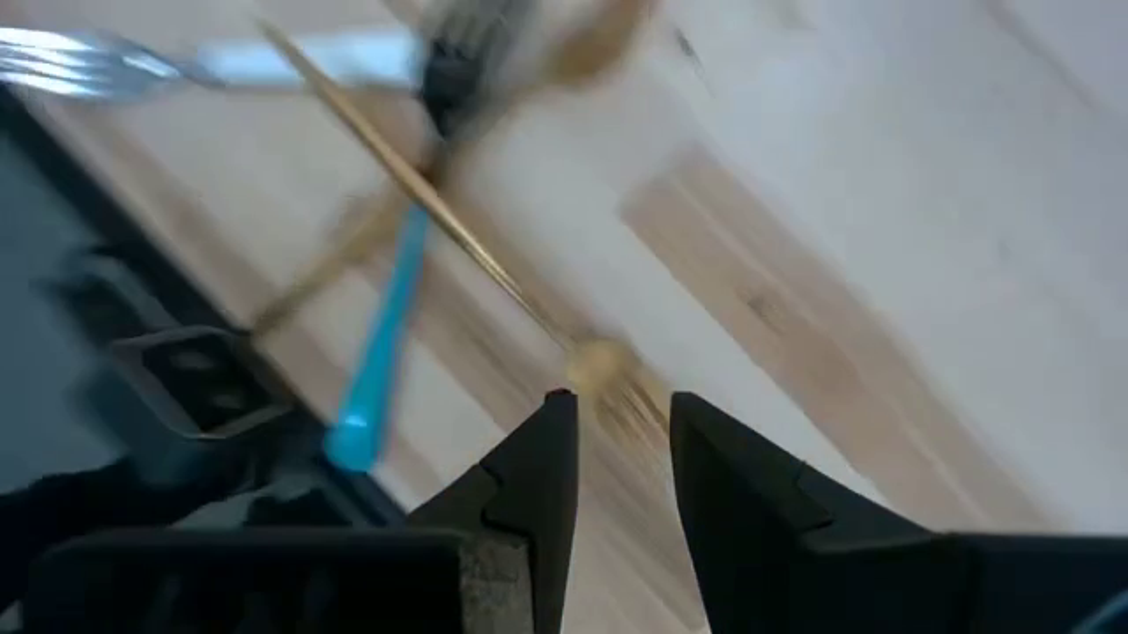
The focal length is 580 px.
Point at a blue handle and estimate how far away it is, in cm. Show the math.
Location: (381, 353)
Edge pixels: (344, 469), (429, 229)
Size in pixels = √((429 − 344)² + (469 − 229)²) = 255 px
Real size ≈ 9.8 cm
Distance from the camera = focal length × real size / size in pixels = 580 × 9.8 / 255 = 22.3 cm
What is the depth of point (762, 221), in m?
0.20
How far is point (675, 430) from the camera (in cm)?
9.9
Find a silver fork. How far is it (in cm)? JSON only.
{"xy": [106, 66], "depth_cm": 22.1}
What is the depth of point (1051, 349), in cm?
18.9
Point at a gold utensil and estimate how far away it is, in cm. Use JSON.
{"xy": [600, 367], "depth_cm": 20.7}
